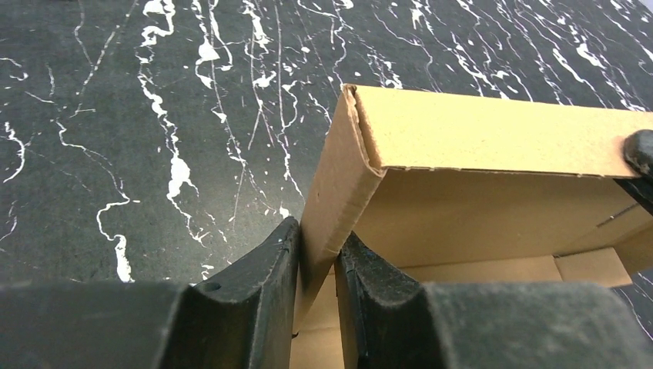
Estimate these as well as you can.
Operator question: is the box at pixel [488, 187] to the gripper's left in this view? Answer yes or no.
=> No
